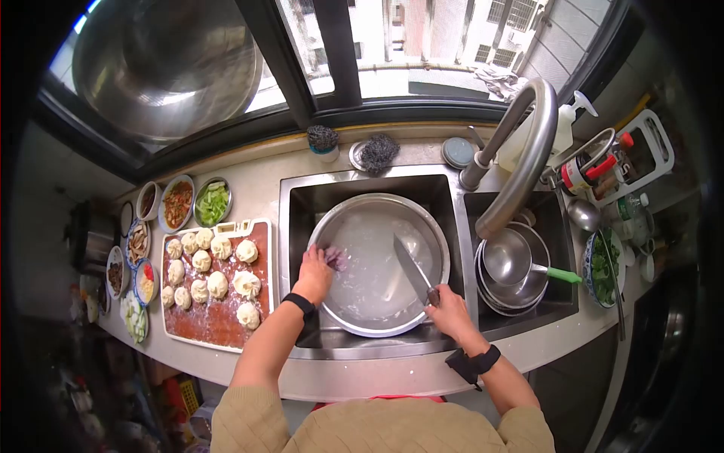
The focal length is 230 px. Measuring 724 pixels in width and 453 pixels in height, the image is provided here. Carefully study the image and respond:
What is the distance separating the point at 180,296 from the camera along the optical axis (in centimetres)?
42.3

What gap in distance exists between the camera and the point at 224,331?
0.428 meters

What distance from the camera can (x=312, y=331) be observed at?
1.791 ft

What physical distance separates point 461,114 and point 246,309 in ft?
2.042

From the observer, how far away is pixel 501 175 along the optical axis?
1.698 ft

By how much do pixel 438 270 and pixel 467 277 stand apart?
0.109m

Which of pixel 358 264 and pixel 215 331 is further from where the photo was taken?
pixel 358 264

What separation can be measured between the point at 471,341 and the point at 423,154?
0.405m

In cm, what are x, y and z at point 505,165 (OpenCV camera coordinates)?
(37.5, -17.9, 50.2)

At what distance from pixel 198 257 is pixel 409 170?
1.781 ft

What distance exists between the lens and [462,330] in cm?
33.8

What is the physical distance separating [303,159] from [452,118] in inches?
14.27

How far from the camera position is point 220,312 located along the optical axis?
0.439 m

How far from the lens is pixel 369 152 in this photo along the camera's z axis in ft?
1.552

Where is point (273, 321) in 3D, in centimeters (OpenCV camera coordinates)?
(-12.7, 12.6, 30.2)

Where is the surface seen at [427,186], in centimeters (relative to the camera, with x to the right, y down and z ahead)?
(17.6, -12.8, 59.6)

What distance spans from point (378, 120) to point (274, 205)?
0.305 metres

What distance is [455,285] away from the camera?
471 millimetres

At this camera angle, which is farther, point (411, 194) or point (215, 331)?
point (411, 194)

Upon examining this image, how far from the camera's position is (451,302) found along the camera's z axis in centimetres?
38.1
